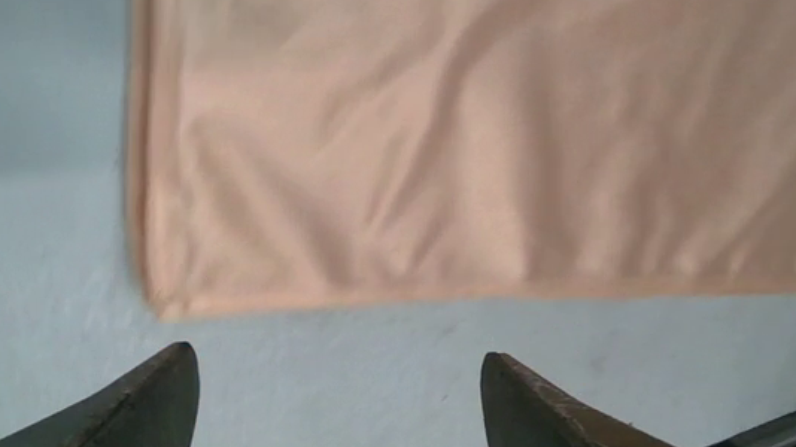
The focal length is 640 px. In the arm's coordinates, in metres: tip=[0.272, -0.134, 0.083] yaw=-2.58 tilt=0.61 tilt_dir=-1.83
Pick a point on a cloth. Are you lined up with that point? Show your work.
Cloth: pixel (455, 112)
Going straight down, the gripper lands at: (233, 251)
Offset right in the image ≈ 0.082 m
Offset up in the image ≈ 0.037 m
Image right, in the arm's axes = (cos(yaw), sin(yaw)) = (cos(-2.58), sin(-2.58)) = (-0.846, -0.533)
Image up, in the arm's axes = (-sin(yaw), cos(yaw)) = (0.533, -0.846)
Move = offset right × image right + offset up × image up = 0.082 × (-0.846, -0.533) + 0.037 × (0.533, -0.846) = (-0.050, -0.075) m
Goal = tip + move = (0.272, -0.134) + (-0.050, -0.075) = (0.222, -0.209) m
Length of the move = √((-0.050)² + (-0.075)²) = 0.090 m
Lined up (within 0.02 m)? 0.090 ≥ 0.02, so no
